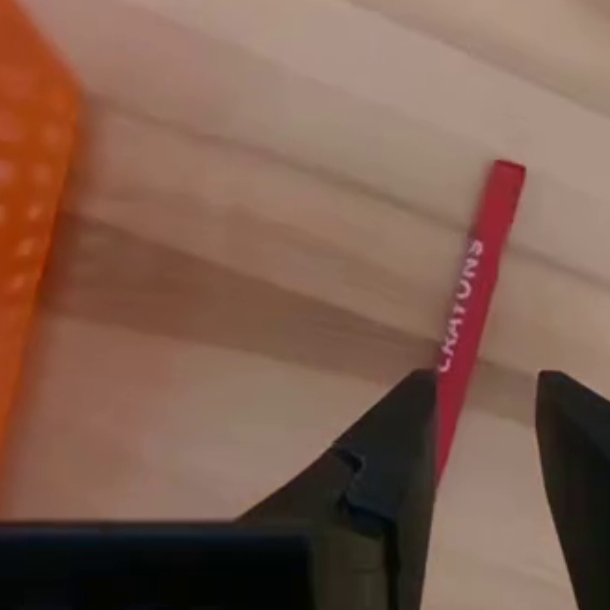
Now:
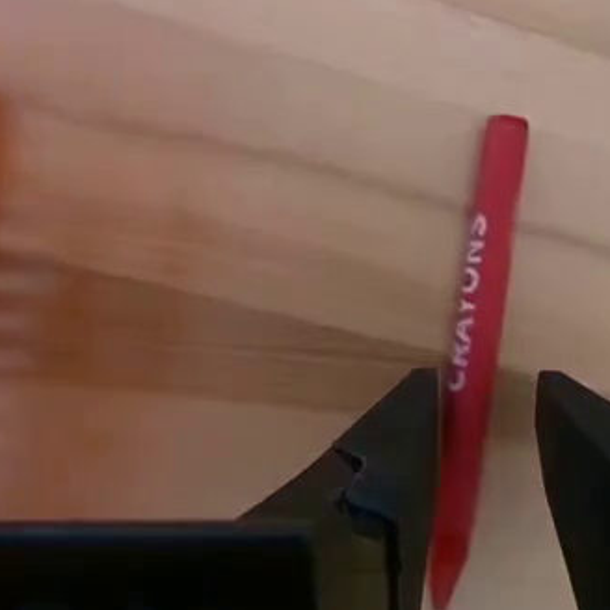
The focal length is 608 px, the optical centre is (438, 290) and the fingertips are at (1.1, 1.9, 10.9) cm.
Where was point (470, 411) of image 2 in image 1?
[452, 390]
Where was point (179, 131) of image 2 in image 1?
[239, 141]
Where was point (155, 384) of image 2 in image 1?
[208, 339]
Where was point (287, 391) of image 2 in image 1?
[309, 356]
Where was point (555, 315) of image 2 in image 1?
[532, 322]
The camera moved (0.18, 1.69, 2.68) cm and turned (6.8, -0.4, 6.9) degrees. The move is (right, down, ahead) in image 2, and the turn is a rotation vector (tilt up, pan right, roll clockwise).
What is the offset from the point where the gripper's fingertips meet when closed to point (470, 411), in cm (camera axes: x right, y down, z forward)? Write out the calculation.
In image 1: (452, 390)
Lens distortion: small
With the camera's turn undone = (452, 390) rotated by (-6.8, 0.4, -6.9) degrees = (473, 463)
Shift in y = 463 - 411 = 52 px
Pixels from centre = 463 - 290 = 173 px
Depth = (focal length * move down - pixels from centre * move ahead) / shift = (608 * 1.69 - 173 * 2.68) / 52 = (1027.52 - 463.64) / 52 = 563.88 / 52 = 10.8 cm
Right of the camera = (x - centre x) * depth / focal length = (470 - 438) * 10.8 / 608 = 0.6 cm
Down from the camera = (y - centre y) * depth / focal length = (411 - 290) * 10.8 / 608 = 2.1 cm
From the fingertips = (right, down, depth) - fingertips = (0.6, 2.1, 10.8) - (1.1, 1.9, 10.9) = (-0.5, 0.2, -0.1) cm
Would closing now pinch that exact spot? yes
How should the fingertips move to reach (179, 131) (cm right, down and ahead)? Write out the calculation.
In image 1: (239, 141)
Lens distortion: small
With the camera's turn undone = (239, 141) rotated by (-6.8, 0.4, -6.9) degrees = (236, 240)
Shift in y = 240 - 131 = 109 px
Pixels from centre = 240 - 290 = -50 px
Depth = (focal length * move down - pixels from centre * move ahead) / shift = (608 * 1.69 - (-50) * 2.68) / 109 = (1027.52 - (-134)) / 109 = 1161.52 / 109 = 10.7 cm
Right of the camera = (x - centre x) * depth / focal length = (179 - 438) * 10.7 / 608 = -4.6 cm
Down from the camera = (y - centre y) * depth / focal length = (131 - 290) * 10.7 / 608 = -2.8 cm
From the fingertips = (right, down, depth) - fingertips = (-4.6, -2.8, 10.7) - (1.1, 1.9, 10.9) = (-5.7, -4.7, -0.2) cm
Would closing now pinch that exact spot? no
